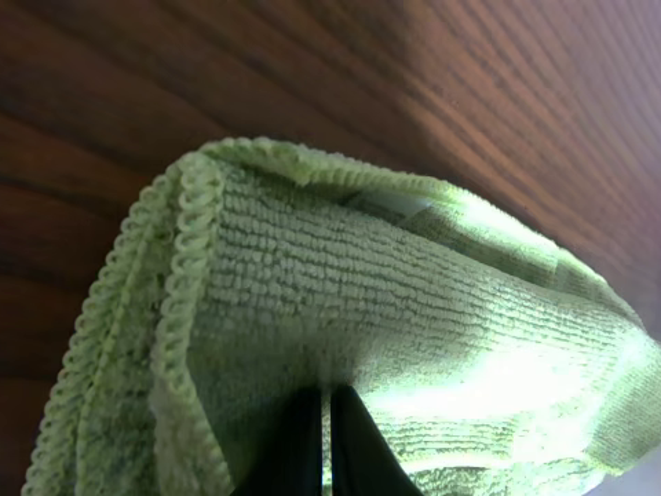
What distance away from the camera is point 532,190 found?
0.511ft

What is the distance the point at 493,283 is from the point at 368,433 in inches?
2.76

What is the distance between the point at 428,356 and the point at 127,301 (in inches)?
2.79

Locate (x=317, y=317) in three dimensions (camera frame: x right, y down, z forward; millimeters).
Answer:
(-3, 13, 85)

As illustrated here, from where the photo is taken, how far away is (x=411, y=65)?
10.3cm

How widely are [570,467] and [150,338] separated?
198mm

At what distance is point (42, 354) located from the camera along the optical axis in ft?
0.221

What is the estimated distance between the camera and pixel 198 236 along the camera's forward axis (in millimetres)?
70

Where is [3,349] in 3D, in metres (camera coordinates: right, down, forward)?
(-0.048, 0.015, 0.064)

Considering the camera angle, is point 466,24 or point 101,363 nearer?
point 101,363

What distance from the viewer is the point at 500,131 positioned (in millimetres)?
134

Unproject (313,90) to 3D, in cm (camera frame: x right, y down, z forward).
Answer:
(-0.3, -3.1, 8.7)

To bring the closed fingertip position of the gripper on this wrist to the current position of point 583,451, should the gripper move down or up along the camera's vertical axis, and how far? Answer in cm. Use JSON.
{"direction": "down", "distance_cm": 5.5}

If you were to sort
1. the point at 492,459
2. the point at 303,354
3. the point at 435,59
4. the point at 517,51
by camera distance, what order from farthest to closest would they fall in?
the point at 492,459 > the point at 517,51 > the point at 435,59 > the point at 303,354

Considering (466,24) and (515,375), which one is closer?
(466,24)

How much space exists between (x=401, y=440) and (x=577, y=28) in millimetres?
140

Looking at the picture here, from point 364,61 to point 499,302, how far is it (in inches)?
2.94

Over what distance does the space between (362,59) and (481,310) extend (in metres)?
0.070

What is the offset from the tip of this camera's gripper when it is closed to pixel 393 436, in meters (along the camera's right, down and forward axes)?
(0.019, 0.014, 0.018)

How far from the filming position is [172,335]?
7.0 cm

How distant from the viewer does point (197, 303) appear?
2.79 inches

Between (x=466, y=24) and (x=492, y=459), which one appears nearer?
(x=466, y=24)

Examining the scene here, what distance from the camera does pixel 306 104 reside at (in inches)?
3.43

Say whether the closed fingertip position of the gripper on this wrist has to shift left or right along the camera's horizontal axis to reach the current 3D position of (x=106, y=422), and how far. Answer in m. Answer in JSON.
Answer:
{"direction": "left", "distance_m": 0.032}

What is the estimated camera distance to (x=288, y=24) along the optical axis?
0.263 ft

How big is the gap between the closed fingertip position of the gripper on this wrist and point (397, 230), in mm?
43

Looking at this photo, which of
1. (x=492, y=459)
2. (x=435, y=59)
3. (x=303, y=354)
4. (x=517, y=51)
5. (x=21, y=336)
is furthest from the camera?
(x=492, y=459)
